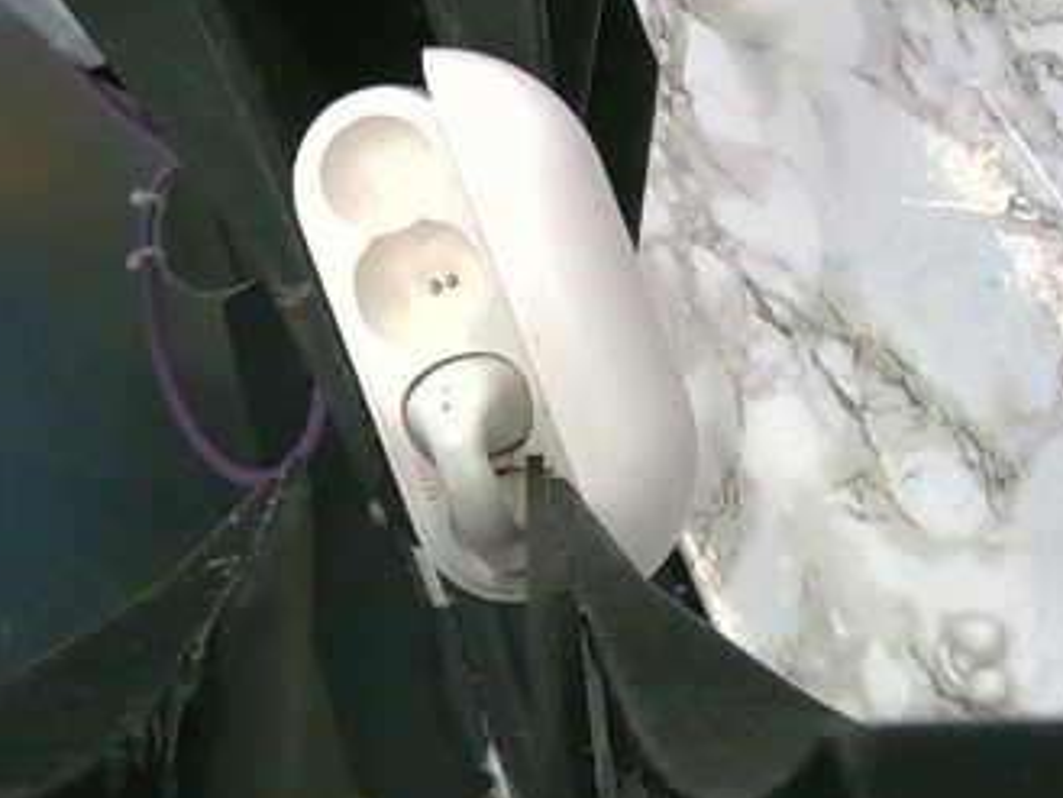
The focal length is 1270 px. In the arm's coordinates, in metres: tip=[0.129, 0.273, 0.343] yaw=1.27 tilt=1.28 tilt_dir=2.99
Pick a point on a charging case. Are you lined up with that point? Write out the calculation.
Charging case: pixel (437, 208)
Where the gripper would land if lowered vertically: (445, 509)
Offset right in the picture: about 0.005 m
Offset up in the picture: about 0.035 m
Picture right, in the arm's axes = (cos(yaw), sin(yaw)) = (cos(1.27), sin(1.27)) = (0.296, 0.955)
Picture up, in the arm's axes = (-sin(yaw), cos(yaw)) = (-0.955, 0.296)
Move = offset right * picture right + offset up * picture up = 0.005 * (0.296, 0.955) + 0.035 * (-0.955, 0.296) = (-0.032, 0.015) m
New position = tip + move = (0.129, 0.273) + (-0.032, 0.015) = (0.097, 0.288) m
Length of the move = sqrt((-0.032)^2 + 0.015^2) = 0.035 m
Lined up (within 0.02 m)? 0.035 >= 0.02, so no
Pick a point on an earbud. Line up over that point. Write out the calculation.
Earbud: pixel (473, 405)
Where the gripper would land if lowered vertically: (445, 509)
Offset right in the picture: about 0.006 m
Offset up in the picture: about 0.011 m
Picture right, in the arm's axes = (cos(yaw), sin(yaw)) = (cos(1.27), sin(1.27)) = (0.296, 0.955)
Picture up, in the arm's axes = (-sin(yaw), cos(yaw)) = (-0.955, 0.296)
Move = offset right * picture right + offset up * picture up = 0.006 * (0.296, 0.955) + 0.011 * (-0.955, 0.296) = (-0.009, 0.009) m
New position = tip + move = (0.129, 0.273) + (-0.009, 0.009) = (0.120, 0.282) m
Length of the move = sqrt((-0.009)^2 + 0.009^2) = 0.013 m
Lined up before moving (within 0.02 m)? 0.013 < 0.02, so yes
